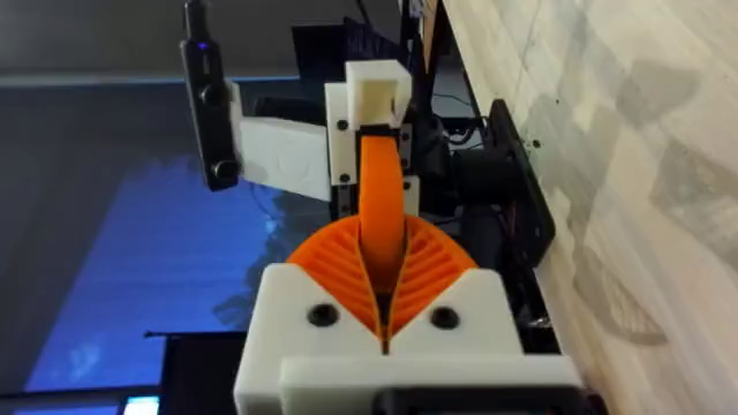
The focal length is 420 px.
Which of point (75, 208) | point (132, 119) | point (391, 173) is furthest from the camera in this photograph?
point (132, 119)

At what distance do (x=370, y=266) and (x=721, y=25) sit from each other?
0.685ft

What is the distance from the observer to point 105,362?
6.960 ft

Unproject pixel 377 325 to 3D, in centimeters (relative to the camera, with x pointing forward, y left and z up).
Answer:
(14.3, -0.1, -4.2)

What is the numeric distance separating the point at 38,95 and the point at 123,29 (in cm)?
82.6

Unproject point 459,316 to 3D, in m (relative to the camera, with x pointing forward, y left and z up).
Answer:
(0.138, -0.028, -0.038)

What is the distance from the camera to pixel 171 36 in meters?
3.315

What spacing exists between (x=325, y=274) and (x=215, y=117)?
23.9cm

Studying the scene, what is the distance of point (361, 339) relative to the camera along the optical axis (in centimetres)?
13.1

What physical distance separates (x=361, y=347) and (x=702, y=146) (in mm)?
211

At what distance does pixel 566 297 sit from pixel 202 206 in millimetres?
2686

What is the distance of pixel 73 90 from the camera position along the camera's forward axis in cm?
330.2

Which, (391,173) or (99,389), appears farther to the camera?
(99,389)

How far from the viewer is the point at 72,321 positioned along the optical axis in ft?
7.353

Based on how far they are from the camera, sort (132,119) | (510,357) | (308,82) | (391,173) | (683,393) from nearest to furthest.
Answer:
1. (510,357)
2. (391,173)
3. (683,393)
4. (308,82)
5. (132,119)

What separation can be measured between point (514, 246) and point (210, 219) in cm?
252.5

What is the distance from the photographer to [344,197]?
323 mm

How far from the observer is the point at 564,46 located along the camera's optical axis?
0.359 metres

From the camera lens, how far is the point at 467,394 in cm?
10.4

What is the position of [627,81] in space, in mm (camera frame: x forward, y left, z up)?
(277, -167, 79)

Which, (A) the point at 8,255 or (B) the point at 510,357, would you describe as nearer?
(B) the point at 510,357

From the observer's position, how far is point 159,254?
250.4cm

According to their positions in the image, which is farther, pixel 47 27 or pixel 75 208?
pixel 47 27
